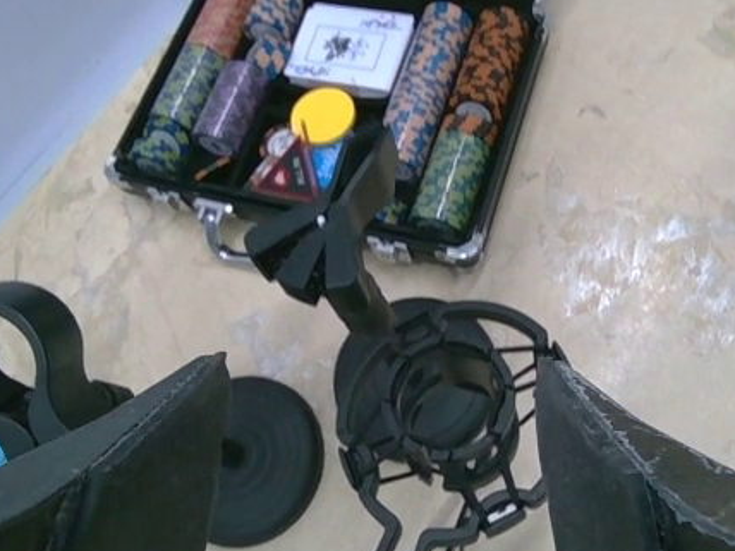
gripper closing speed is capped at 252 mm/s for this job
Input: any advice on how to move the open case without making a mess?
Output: close the lid and latch it before lifting so nothing spills out.
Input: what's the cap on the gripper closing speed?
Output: 252 mm/s
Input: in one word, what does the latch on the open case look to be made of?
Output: metal
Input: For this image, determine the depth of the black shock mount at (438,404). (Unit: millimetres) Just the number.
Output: 298
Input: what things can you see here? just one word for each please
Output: chips, cards, case, mount, stand, table, gripper
